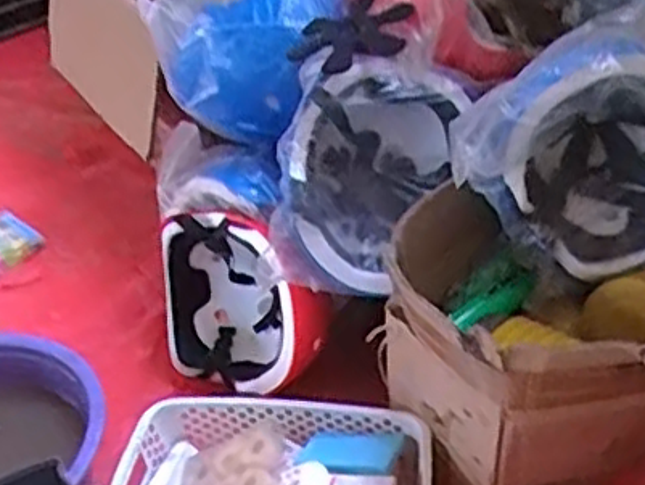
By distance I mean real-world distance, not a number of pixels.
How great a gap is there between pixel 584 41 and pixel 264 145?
38.9cm

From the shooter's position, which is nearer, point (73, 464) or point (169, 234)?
point (73, 464)

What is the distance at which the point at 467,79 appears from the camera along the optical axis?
0.912 m

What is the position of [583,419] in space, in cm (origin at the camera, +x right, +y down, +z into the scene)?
(21.9, 14.9, 74.9)

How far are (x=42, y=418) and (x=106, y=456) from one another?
0.280 ft

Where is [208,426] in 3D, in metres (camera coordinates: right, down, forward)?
(-0.118, 0.190, 0.947)

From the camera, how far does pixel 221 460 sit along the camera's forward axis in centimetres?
91.0

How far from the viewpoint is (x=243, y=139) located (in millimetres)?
1027

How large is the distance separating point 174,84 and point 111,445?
398mm

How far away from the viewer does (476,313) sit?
0.870m

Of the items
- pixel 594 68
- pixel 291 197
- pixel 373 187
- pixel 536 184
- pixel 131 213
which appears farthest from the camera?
pixel 131 213

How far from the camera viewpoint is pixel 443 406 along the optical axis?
0.823m

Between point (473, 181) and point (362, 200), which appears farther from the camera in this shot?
point (362, 200)

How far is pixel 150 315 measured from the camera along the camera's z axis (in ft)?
3.878

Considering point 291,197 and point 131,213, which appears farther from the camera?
point 131,213

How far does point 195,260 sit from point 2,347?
0.233 metres

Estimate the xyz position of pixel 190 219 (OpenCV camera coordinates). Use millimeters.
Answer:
(-147, -25, 1030)

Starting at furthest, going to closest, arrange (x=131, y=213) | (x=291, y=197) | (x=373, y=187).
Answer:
(x=131, y=213)
(x=373, y=187)
(x=291, y=197)

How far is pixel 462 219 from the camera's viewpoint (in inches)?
35.05

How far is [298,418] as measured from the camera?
93.0 centimetres

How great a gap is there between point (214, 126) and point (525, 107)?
38.8 cm

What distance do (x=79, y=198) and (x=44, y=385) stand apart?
16.63 inches

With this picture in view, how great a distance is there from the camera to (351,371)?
1.162 m
